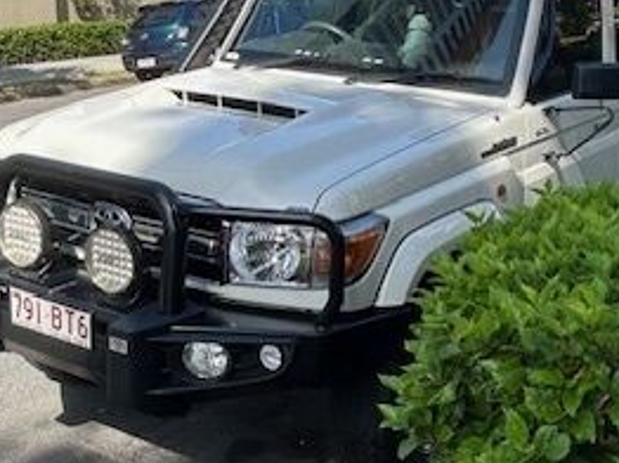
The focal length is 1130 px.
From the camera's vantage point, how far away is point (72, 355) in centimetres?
365

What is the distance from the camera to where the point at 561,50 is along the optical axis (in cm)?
467

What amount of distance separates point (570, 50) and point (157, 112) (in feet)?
5.83

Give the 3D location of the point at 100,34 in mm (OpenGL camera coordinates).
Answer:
(-4661, 4413, -25303)

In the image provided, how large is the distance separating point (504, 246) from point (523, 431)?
1.83 ft

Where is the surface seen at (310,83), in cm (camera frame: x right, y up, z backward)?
(1, 60, -458)

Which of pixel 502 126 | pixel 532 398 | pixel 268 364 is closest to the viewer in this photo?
pixel 532 398

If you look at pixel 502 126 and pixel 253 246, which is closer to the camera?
pixel 253 246

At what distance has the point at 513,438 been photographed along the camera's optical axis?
2.31 meters

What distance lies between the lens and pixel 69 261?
3892 millimetres

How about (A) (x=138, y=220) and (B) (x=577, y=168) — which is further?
(B) (x=577, y=168)

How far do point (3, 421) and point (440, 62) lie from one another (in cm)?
238

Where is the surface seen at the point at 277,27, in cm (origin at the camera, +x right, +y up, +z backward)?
(-14, 93, -512)

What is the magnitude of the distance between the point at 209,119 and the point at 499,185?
110 cm

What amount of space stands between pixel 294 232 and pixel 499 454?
126 centimetres

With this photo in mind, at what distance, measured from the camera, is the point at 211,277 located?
3568 millimetres

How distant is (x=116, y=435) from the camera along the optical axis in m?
4.70

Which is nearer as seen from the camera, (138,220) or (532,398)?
(532,398)

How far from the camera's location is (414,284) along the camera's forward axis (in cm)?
361

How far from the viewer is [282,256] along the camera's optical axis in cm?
345

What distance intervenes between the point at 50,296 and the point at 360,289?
1018 millimetres

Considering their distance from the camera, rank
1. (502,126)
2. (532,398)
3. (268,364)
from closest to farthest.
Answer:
(532,398) < (268,364) < (502,126)

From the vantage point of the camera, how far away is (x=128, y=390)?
3.45m
